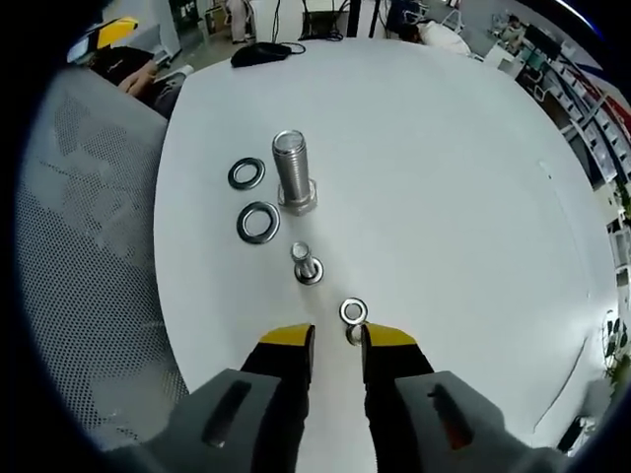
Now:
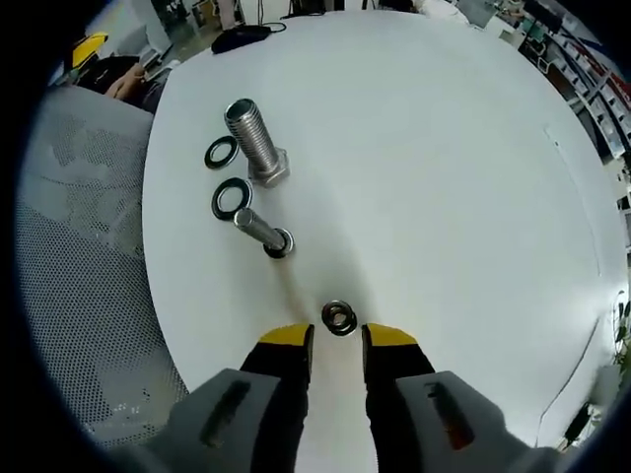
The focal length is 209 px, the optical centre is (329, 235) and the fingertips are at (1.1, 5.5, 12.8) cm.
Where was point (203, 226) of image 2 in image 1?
[226, 245]
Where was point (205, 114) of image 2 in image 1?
[225, 130]
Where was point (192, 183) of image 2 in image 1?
[214, 201]
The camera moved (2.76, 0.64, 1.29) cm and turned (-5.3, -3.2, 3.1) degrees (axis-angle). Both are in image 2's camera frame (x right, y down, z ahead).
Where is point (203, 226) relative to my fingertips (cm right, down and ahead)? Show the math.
Match in image 1: (226, 245)
Lens distortion: too large to triangulate
Depth ≈ 14.6 cm
Right of the camera ≈ -10.1 cm
Down from the camera ≈ -0.7 cm
Offset = (right, down, depth) - fingertips = (-10.1, -0.7, 14.6) - (1.1, 5.5, 12.8) = (-11.2, -6.2, 1.8) cm
Would closing now pinch that exact spot? no
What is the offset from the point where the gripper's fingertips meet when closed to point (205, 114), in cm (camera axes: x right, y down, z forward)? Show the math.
Match in image 1: (225, 130)
Lens distortion: too large to triangulate
Depth ≈ 17.9 cm
Right of the camera ≈ -14.3 cm
Down from the camera ≈ -13.9 cm
Offset = (right, down, depth) - fingertips = (-14.3, -13.9, 17.9) - (1.1, 5.5, 12.8) = (-15.4, -19.4, 5.1) cm
Would closing now pinch that exact spot? no
